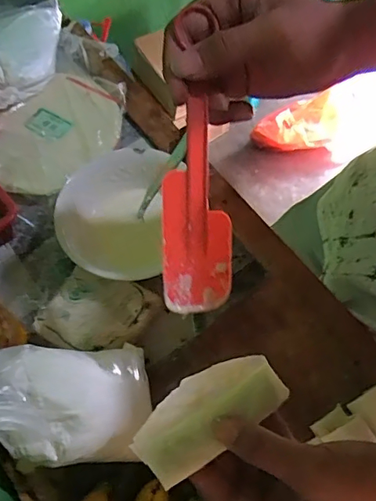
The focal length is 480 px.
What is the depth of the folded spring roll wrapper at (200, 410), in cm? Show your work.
Opposite edges: (138, 460), (267, 360)
Real size ≈ 10.4 cm
Size in the image = √((267 − 138)² + (460 − 360)²) = 163 px
Depth = focal length × real size / size in the image = 480 × 10.4 / 163 = 30.6 cm
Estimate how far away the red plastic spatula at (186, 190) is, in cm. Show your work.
Opposite edges: (193, 94), (199, 313)
Real size ≈ 14.9 cm
Size in the image = √((199 − 193)² + (313 − 94)²) = 219 px
Depth = focal length × real size / size in the image = 480 × 14.9 / 219 = 32.7 cm
